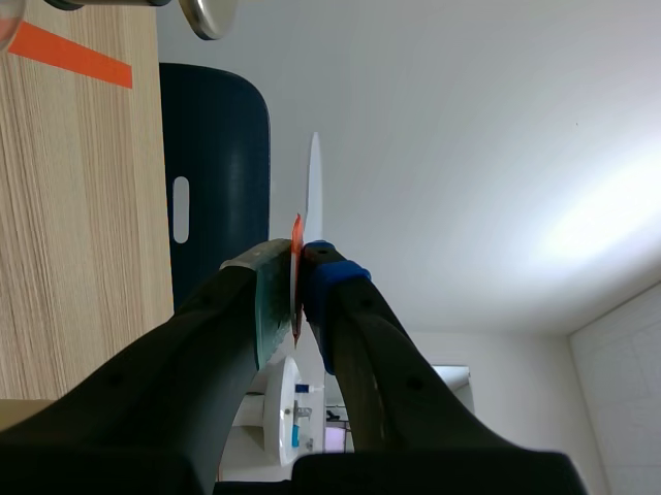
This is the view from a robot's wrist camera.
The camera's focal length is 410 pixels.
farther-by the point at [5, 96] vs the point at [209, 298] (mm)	151
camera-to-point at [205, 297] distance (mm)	87
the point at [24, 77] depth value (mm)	251
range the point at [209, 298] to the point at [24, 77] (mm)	264
